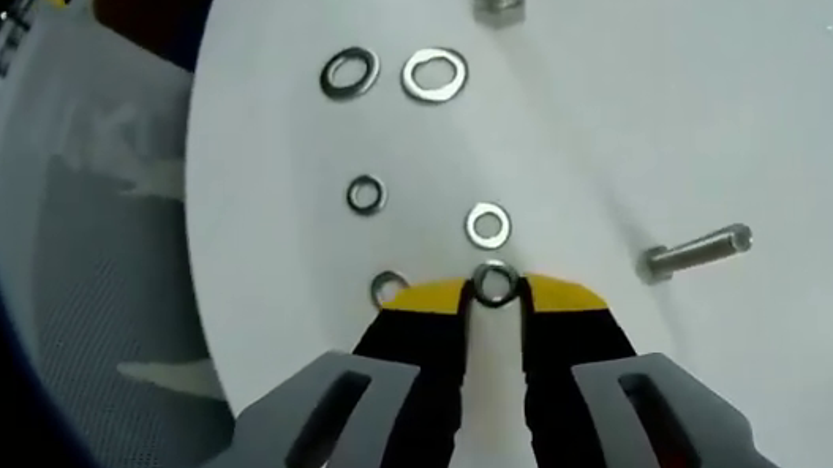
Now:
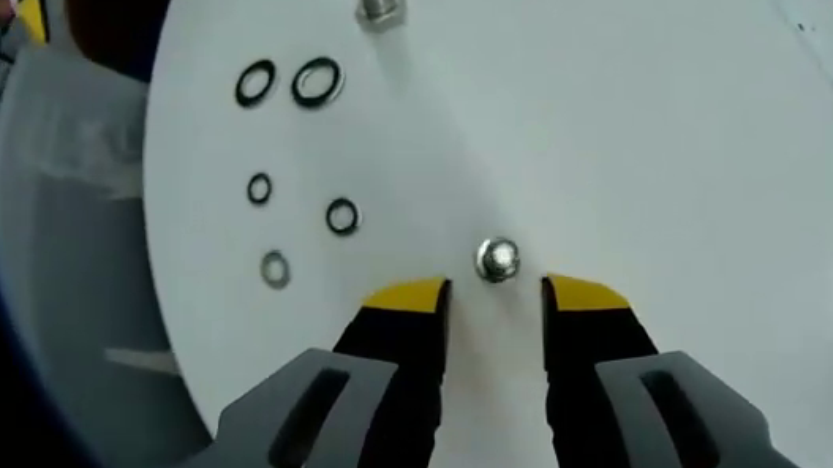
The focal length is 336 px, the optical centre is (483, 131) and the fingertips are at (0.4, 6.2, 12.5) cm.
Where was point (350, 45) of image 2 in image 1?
[465, 38]
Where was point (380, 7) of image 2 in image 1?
[502, 0]
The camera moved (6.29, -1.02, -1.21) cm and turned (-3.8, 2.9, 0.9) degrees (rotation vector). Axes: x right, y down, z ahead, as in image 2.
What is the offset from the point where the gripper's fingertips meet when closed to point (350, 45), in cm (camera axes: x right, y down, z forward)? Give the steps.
In image 1: (465, 38)
Lens distortion: too large to triangulate
Estimated depth ~ 19.3 cm
Right of the camera ~ -8.3 cm
Down from the camera ~ -5.4 cm
From the fingertips = (right, down, depth) - fingertips = (-8.3, -5.4, 19.3) - (0.4, 6.2, 12.5) = (-8.7, -11.6, 6.8) cm
Would closing now pinch that exact spot? no
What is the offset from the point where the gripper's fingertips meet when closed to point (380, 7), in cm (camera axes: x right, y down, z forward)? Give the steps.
In image 1: (502, 0)
Lens distortion: too large to triangulate
Estimated depth ~ 18.4 cm
Right of the camera ~ -6.2 cm
Down from the camera ~ -7.4 cm
From the fingertips = (right, down, depth) - fingertips = (-6.2, -7.4, 18.4) - (0.4, 6.2, 12.5) = (-6.6, -13.6, 5.9) cm
Would closing now pinch that exact spot? no
